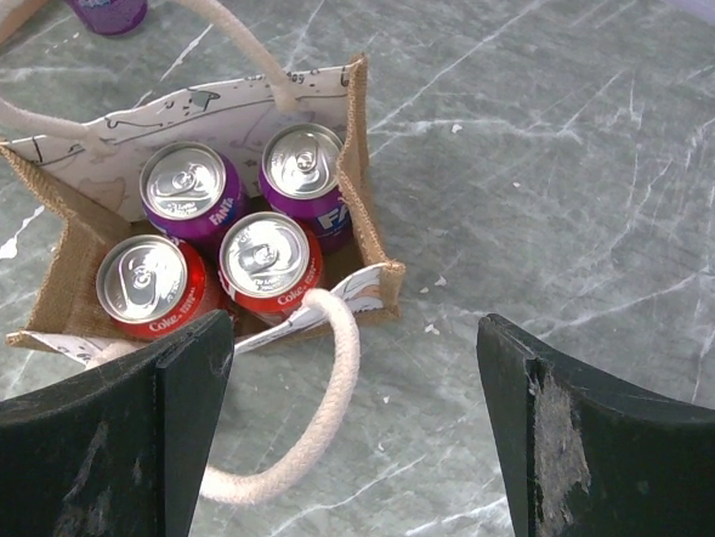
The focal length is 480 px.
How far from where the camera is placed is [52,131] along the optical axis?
0.248 m

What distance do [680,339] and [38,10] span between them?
26.47 inches

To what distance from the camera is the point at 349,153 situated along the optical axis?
26.6 centimetres

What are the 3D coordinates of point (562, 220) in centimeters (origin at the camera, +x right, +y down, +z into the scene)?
(18.3, -4.3, 41.7)

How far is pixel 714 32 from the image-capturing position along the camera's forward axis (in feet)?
1.529

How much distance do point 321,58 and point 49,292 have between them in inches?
12.76

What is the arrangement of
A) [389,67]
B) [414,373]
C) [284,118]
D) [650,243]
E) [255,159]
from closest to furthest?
1. [284,118]
2. [255,159]
3. [414,373]
4. [650,243]
5. [389,67]

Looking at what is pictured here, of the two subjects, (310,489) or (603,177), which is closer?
(310,489)

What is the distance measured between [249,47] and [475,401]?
11.72 inches

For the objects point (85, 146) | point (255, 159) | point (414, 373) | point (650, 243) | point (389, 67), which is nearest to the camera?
point (85, 146)

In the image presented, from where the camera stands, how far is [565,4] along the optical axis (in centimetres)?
47.5

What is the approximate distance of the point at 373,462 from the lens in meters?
0.369

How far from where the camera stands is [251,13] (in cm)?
47.4

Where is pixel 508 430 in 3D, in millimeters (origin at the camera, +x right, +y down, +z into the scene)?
(37, 40, 117)

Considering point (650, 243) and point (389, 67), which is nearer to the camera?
point (650, 243)

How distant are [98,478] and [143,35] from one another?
0.502 m

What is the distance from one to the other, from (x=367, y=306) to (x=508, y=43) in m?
0.303

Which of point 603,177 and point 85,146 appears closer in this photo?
point 85,146

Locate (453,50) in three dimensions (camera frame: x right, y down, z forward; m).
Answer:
(0.094, -0.214, 0.462)

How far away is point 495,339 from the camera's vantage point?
12.8 centimetres

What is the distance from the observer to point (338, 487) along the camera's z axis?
1.196 ft

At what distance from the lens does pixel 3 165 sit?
43.4 centimetres

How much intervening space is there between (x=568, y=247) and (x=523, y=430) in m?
0.343
